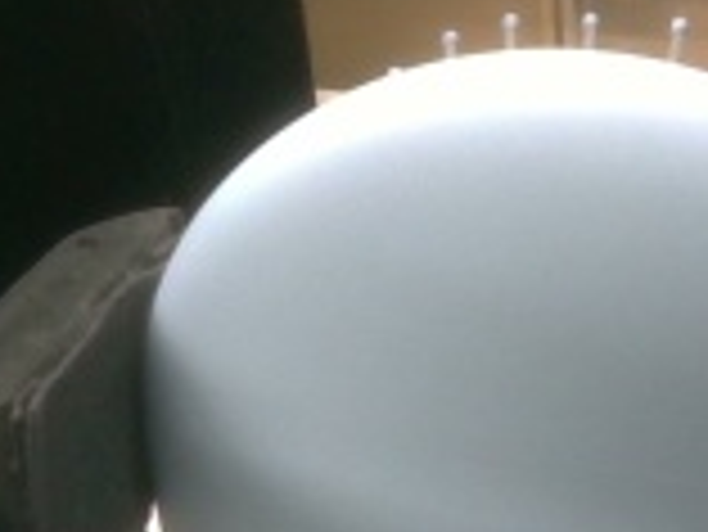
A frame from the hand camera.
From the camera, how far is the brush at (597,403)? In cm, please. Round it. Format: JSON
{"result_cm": 7}
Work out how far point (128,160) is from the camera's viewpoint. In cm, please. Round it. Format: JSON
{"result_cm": 153}
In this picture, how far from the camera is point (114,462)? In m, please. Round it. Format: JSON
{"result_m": 0.08}
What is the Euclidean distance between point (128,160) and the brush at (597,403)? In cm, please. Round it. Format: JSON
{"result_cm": 152}
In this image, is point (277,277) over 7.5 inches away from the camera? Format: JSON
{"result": false}
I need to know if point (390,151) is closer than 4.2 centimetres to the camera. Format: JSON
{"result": false}
